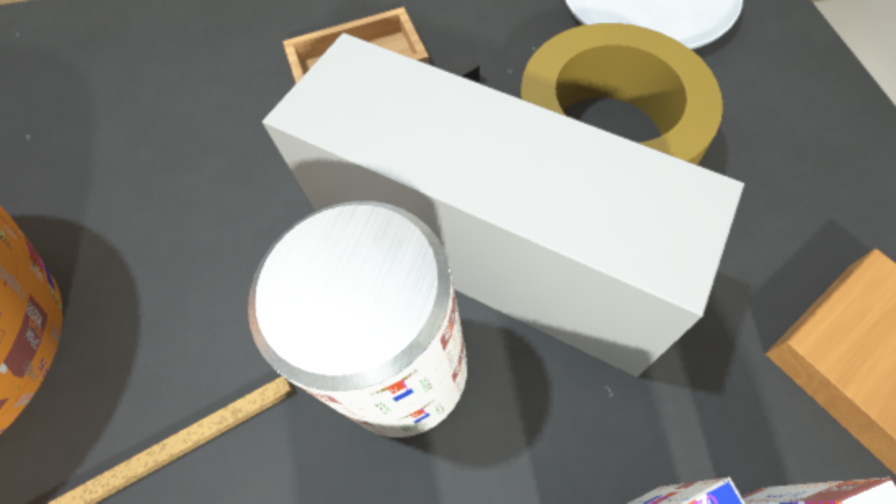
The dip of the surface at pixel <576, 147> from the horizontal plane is 0 degrees.
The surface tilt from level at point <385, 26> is 87 degrees.
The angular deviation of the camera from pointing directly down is 26 degrees.
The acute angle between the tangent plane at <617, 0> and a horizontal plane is 0 degrees.
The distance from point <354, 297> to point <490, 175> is 8 cm.
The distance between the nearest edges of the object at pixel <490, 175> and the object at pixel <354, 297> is 2 cm.
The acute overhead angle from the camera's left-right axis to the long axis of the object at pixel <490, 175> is 29 degrees.
